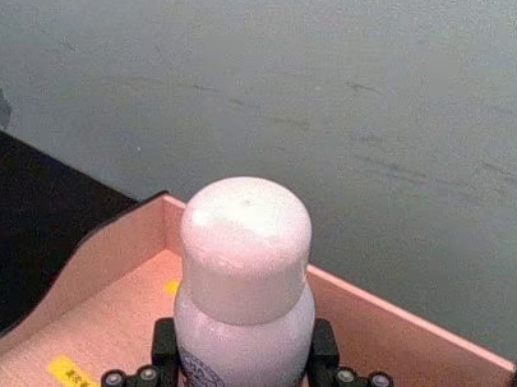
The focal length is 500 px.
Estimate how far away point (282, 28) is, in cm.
42.3
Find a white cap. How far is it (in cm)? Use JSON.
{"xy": [244, 227], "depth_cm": 12.1}
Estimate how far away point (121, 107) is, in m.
0.610
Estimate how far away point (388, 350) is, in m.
0.316
